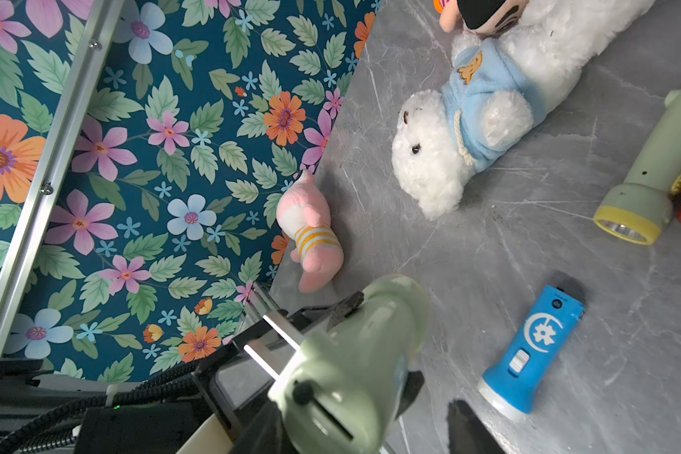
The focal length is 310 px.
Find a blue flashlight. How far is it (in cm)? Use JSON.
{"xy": [510, 381], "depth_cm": 27.9}
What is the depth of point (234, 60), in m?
0.56
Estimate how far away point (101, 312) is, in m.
0.55
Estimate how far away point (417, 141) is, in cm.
35.0
